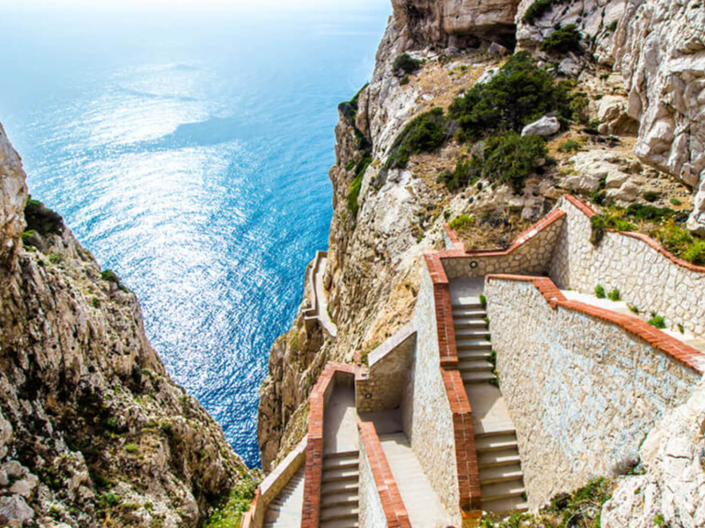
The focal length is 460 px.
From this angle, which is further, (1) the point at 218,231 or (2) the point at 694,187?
(1) the point at 218,231

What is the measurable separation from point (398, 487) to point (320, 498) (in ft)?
7.45

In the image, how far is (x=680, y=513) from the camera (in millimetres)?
4964

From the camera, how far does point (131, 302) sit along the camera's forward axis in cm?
2122

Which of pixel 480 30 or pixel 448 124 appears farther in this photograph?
pixel 480 30

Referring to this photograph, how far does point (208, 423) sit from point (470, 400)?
48.3 ft

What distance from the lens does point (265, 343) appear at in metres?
46.8

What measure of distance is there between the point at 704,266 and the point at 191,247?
57.5m

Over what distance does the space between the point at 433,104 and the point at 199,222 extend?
145 feet

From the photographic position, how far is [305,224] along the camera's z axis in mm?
67082

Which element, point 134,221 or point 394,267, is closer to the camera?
point 394,267

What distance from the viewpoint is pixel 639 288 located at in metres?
10.2

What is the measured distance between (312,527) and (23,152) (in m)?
86.8

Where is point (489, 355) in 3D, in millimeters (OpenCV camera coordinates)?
(3671, 2443, 12266)

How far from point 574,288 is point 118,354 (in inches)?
613

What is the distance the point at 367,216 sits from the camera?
960 inches

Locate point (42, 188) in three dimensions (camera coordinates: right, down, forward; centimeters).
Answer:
(-4330, -1059, 6364)

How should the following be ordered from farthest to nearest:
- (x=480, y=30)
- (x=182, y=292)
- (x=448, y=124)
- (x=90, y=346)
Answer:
(x=182, y=292)
(x=480, y=30)
(x=448, y=124)
(x=90, y=346)

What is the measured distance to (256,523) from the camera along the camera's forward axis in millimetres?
13148

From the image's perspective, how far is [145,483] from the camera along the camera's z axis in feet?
42.3

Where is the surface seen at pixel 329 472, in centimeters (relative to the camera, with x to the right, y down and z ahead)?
(-68, 601, 1317)

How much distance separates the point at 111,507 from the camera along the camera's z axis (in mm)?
11448

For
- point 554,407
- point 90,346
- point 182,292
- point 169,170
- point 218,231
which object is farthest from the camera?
point 169,170
